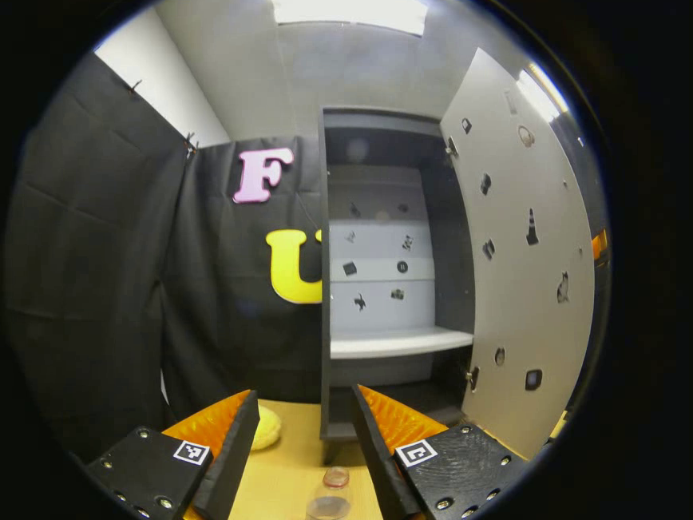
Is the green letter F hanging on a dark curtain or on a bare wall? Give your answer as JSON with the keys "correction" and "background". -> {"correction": "The letter F is pink, not green", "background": "dark curtain"}
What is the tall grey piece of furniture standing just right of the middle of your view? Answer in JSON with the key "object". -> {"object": "cabinet"}
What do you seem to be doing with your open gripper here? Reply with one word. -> Reaching
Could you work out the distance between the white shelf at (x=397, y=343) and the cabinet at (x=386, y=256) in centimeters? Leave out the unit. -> 35.9
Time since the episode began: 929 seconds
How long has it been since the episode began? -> It has been 929 seconds since the episode began.
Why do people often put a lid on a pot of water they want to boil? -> A lid traps heat, so the water boils faster.
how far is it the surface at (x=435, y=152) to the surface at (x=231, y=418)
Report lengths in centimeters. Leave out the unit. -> 84.7
